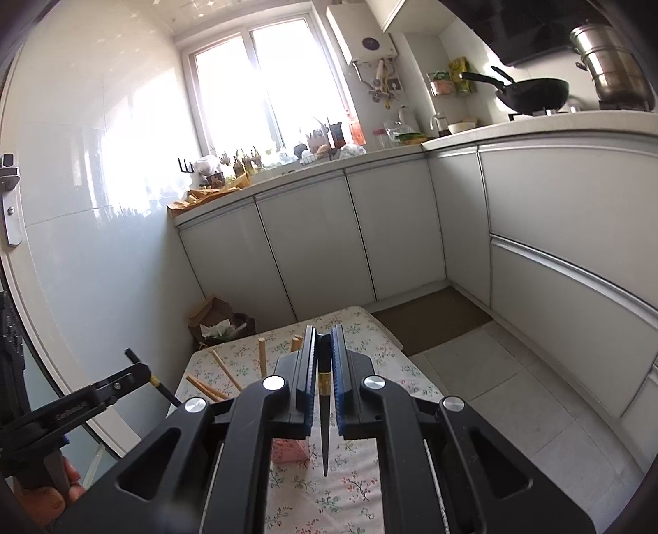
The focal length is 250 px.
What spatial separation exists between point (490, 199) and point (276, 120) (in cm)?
142.1

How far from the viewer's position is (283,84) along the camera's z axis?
140.6 cm

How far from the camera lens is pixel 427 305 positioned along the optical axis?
1207 millimetres

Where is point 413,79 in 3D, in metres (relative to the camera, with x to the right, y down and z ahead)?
(0.550, -1.198, 1.162)

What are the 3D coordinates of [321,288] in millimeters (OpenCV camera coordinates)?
(-15, 73, 1170)

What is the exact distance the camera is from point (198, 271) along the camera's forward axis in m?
1.091

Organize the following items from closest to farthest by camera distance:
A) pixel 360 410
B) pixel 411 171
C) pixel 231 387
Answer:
pixel 360 410
pixel 231 387
pixel 411 171

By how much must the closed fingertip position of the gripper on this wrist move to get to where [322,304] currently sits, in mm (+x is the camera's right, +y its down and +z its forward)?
(-13, 118, 1069)

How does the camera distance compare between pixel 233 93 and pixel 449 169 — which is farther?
pixel 233 93

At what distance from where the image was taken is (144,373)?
157mm

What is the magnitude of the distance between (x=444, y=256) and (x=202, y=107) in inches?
73.97

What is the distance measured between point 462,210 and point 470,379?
0.648 metres

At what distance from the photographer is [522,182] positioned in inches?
20.50

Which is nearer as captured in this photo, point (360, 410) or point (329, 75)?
point (360, 410)

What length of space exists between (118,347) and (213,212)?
698 millimetres

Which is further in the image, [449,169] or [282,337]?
[449,169]

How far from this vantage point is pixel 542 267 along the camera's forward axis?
53.3 centimetres

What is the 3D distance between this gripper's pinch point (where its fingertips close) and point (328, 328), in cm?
58.3

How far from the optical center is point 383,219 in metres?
1.097

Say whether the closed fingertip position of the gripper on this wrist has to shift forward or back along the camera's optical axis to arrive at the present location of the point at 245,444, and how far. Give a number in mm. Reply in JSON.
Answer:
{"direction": "back", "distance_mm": 80}

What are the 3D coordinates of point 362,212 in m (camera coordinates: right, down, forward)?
(0.165, -0.259, 1.080)

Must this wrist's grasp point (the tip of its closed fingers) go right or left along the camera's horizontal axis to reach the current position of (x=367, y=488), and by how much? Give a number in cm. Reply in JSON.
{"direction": "right", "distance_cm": 6.1}

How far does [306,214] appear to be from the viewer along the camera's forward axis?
1.059m

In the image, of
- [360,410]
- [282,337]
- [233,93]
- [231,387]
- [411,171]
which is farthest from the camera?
[233,93]

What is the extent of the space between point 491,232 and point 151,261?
1.235m

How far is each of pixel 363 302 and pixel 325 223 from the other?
42.4cm

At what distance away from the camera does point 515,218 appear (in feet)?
1.987
